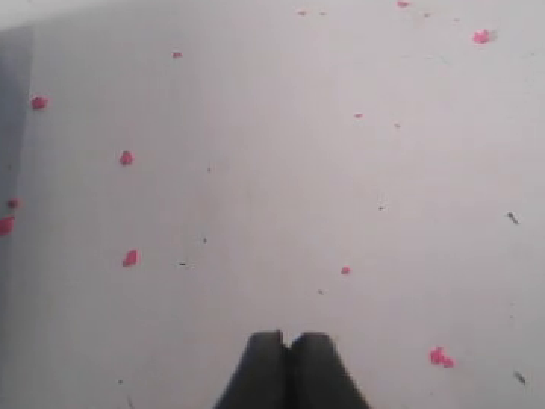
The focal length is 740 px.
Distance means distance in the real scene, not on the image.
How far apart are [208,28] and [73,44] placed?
0.281 feet

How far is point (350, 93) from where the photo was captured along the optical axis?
375 mm

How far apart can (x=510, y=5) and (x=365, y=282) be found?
0.692 ft

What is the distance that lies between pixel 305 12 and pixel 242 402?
0.377 meters

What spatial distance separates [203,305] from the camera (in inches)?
11.26

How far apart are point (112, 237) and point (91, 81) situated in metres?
0.137

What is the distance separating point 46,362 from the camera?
10.90 inches

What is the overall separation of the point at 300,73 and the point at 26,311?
187 millimetres

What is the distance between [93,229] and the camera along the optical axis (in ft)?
1.080

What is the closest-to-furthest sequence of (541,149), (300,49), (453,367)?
1. (453,367)
2. (541,149)
3. (300,49)

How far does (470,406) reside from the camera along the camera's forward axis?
23.7 centimetres

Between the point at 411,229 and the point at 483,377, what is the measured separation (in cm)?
7.3

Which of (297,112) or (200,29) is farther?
(200,29)

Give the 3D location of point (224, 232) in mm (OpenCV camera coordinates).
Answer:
(-20, 12, 314)

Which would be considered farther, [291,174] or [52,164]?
[52,164]

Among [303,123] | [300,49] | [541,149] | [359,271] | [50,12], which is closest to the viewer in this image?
[359,271]

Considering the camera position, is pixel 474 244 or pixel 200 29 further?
pixel 200 29

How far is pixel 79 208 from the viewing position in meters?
0.341

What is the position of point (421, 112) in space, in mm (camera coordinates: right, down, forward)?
(71, -44, 354)

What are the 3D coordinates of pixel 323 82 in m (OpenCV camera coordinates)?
(0.026, -0.063, 0.385)

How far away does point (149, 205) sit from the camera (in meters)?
0.335

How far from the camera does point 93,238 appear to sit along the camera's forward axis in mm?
325

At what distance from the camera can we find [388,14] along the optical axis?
0.424 metres
